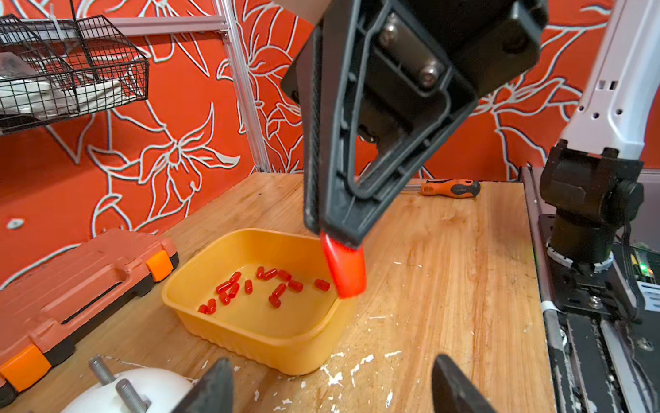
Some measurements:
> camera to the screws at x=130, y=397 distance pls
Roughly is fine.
19 cm
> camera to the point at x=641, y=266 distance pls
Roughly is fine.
38 cm
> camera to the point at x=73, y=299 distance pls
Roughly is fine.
42 cm
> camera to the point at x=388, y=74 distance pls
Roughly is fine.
11 cm
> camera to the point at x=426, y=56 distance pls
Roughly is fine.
11 cm
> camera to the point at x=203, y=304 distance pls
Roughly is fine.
43 cm
